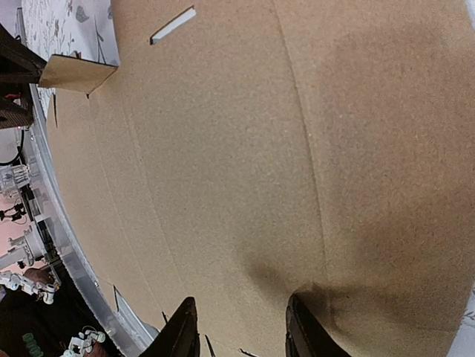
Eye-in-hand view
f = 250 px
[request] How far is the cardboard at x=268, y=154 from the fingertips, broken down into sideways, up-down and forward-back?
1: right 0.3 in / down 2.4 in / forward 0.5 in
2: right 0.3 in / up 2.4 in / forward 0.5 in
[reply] 2
